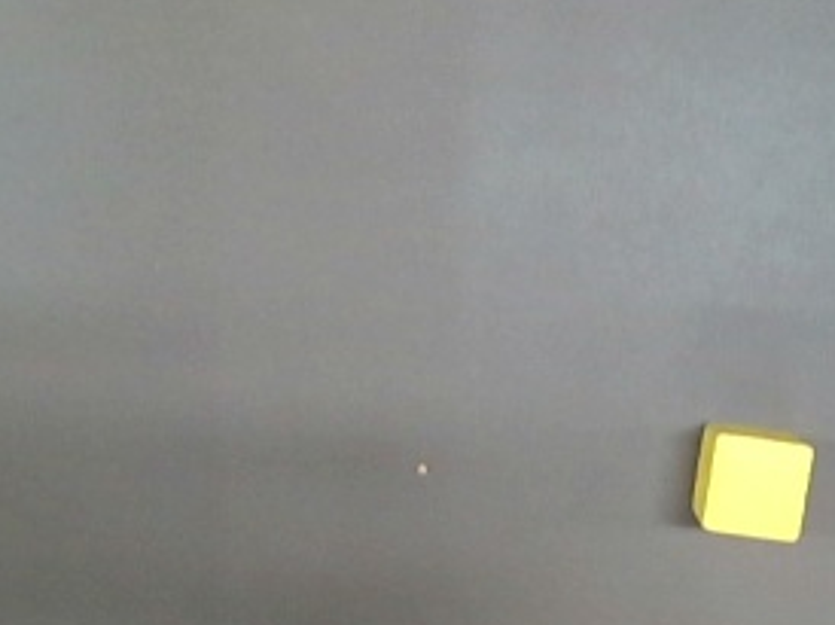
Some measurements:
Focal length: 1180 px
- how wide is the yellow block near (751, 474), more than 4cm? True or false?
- true
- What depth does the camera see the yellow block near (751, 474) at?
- 59cm
